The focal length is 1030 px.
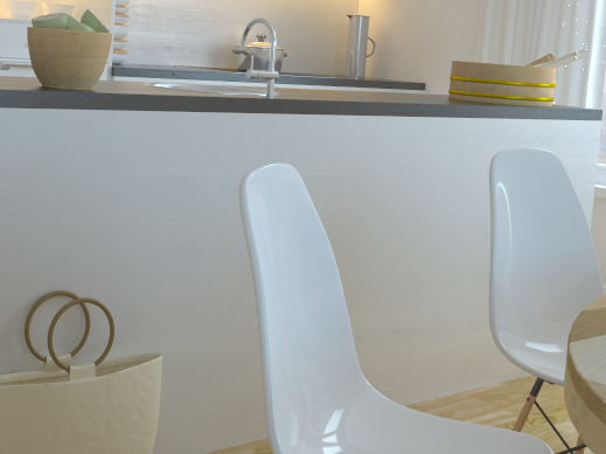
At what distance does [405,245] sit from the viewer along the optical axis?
3.18 m

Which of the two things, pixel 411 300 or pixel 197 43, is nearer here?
pixel 411 300

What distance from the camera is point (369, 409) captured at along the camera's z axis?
182cm

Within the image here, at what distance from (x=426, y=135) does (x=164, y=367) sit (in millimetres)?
1088

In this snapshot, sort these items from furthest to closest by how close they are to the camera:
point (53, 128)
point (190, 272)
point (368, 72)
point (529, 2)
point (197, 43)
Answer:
point (368, 72) → point (197, 43) → point (529, 2) → point (190, 272) → point (53, 128)

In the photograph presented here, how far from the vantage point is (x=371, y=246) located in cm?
309

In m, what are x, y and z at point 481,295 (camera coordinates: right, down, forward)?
(0.59, 0.23, 3.47)

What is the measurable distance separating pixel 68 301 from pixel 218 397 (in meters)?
0.56

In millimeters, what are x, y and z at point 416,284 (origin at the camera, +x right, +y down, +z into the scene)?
(351, 175, 3246)

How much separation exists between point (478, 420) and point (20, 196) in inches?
63.9

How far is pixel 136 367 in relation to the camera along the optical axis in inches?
96.3

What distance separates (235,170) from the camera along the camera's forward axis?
270 cm

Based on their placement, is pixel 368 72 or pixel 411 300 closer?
pixel 411 300

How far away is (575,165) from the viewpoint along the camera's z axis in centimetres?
370

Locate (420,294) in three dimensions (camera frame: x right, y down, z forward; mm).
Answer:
(368, 209, 3270)

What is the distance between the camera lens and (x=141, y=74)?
4.54m

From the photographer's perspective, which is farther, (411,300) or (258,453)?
(411,300)

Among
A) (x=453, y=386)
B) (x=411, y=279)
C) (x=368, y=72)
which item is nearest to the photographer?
(x=411, y=279)

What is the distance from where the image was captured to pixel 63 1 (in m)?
4.72

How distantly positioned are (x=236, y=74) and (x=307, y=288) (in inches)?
128

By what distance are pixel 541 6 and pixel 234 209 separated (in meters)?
2.86

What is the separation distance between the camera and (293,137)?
111 inches

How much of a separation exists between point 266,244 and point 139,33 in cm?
377
